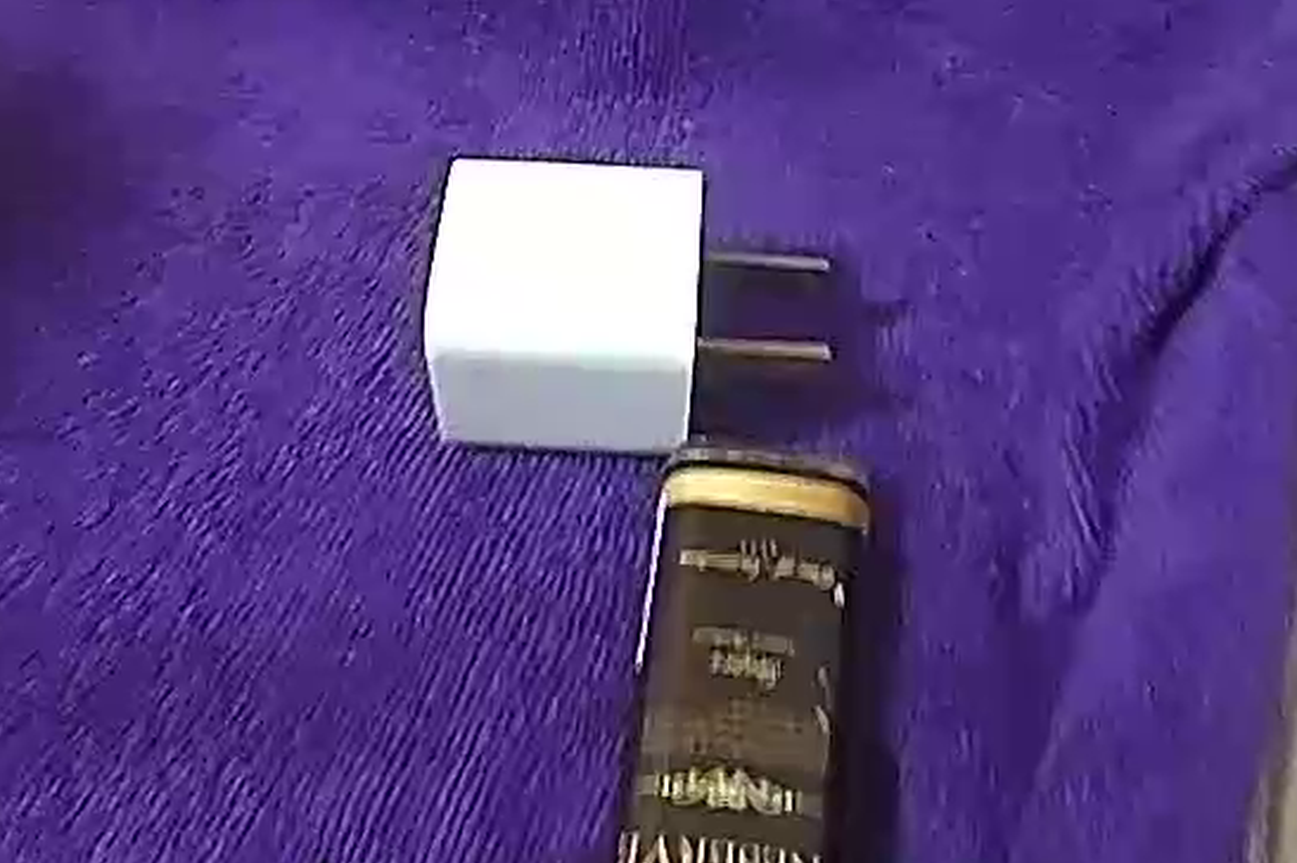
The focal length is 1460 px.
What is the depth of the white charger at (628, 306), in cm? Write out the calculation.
True size ≈ 3.1 cm
Endpoints: (621, 450), (635, 166)
Size in pixels = √((635 - 621)² + (450 - 166)²) = 284 px
Depth = focal length × true size / size in pixels = 1460 × 3.1 / 284 = 15.9 cm
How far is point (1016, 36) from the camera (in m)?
0.17
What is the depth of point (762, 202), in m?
0.18
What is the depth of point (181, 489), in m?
0.17
